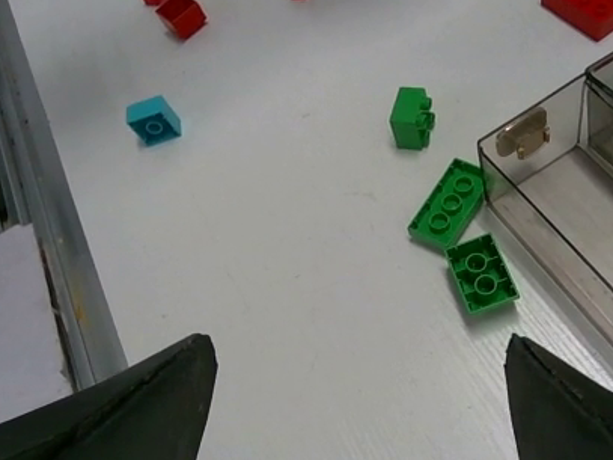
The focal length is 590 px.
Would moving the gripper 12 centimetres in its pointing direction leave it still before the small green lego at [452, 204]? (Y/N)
Y
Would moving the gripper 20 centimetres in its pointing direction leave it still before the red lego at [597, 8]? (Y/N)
Y
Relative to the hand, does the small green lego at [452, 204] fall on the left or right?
The small green lego at [452, 204]? right.
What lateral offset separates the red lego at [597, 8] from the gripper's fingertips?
About 0.16 metres right.
